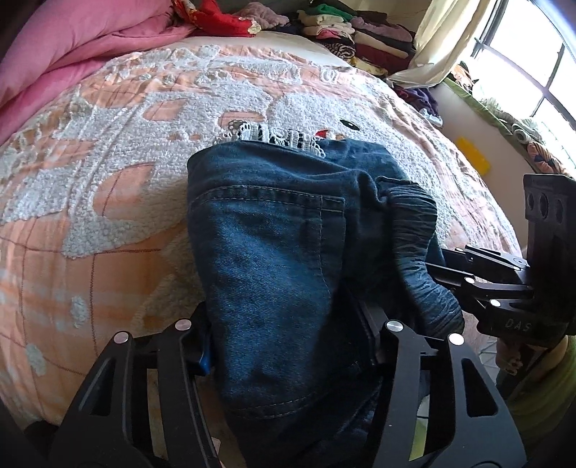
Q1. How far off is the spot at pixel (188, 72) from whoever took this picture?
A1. Roughly 0.254 m

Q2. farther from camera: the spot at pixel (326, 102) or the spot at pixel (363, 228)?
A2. The spot at pixel (326, 102)

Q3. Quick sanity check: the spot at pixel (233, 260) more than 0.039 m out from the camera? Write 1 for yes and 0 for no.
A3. 1

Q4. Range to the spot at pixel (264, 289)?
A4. Roughly 0.080 m

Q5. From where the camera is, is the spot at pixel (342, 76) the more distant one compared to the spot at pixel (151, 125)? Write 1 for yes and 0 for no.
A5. 1

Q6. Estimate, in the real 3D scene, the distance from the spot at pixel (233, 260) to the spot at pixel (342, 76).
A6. Roughly 0.565 m

